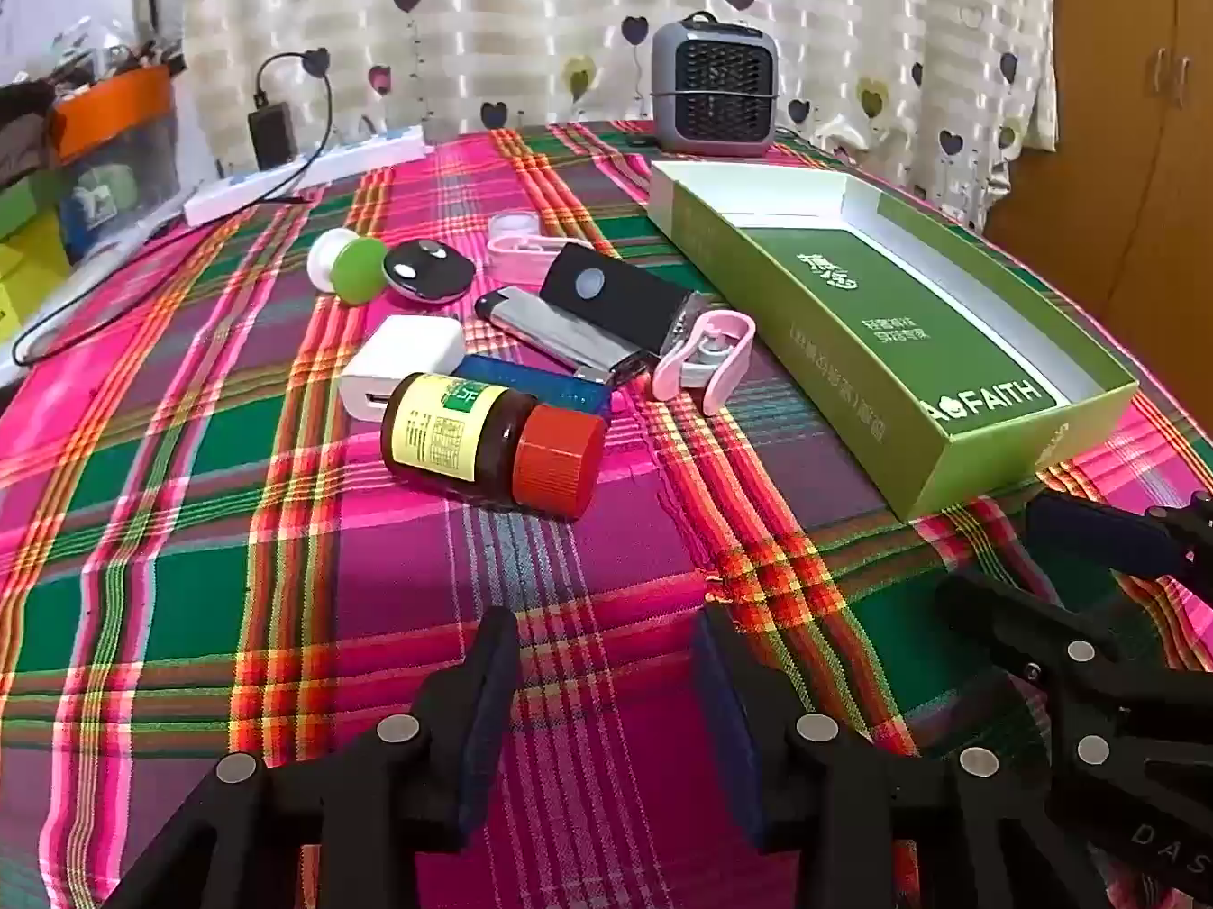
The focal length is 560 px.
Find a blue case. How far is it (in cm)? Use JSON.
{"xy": [479, 365], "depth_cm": 17.8}
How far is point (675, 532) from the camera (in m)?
0.15
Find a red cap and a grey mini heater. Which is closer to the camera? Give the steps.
Red cap: pixel (560, 447), depth: about 13.4 cm
Grey mini heater: pixel (715, 72), depth: about 38.3 cm
Depths: 13.4 < 38.3
Closer: red cap
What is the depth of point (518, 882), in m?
0.09
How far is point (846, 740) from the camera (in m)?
0.07
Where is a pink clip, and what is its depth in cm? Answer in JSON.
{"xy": [720, 340], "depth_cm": 19.6}
